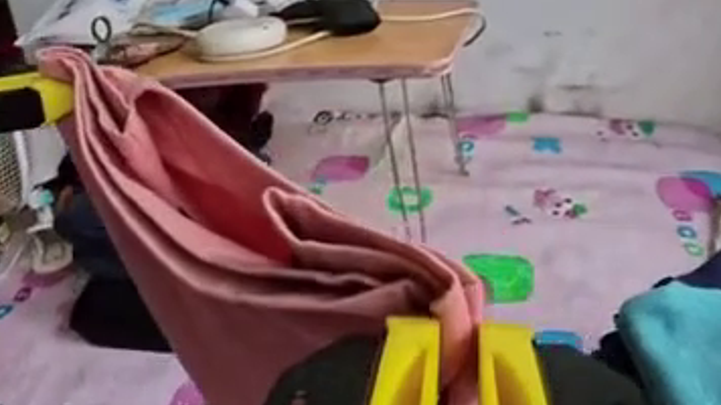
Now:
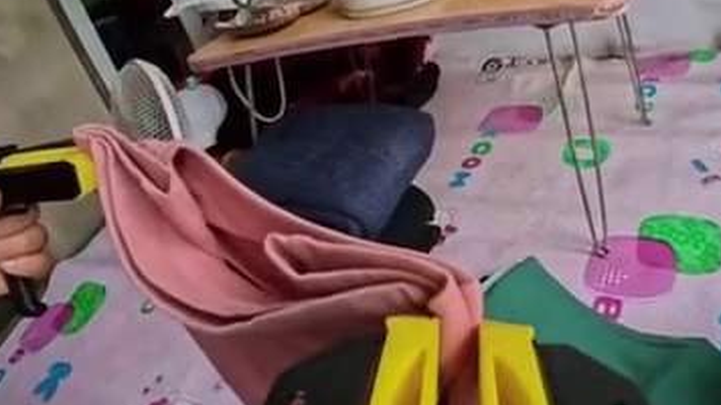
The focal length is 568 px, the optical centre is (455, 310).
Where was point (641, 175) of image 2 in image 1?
[458, 219]
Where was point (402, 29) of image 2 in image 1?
[250, 75]
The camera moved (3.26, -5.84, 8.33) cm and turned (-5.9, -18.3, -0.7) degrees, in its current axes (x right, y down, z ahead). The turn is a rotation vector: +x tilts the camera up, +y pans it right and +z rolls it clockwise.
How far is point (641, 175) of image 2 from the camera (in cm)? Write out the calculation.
Same point in image 1: (458, 219)
Lens distortion: too large to triangulate
Depth by eye ~ 114.0 cm
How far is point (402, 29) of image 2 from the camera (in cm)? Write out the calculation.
Same point in image 1: (250, 75)
Lens distortion: too large to triangulate
Depth by eye ~ 76.7 cm
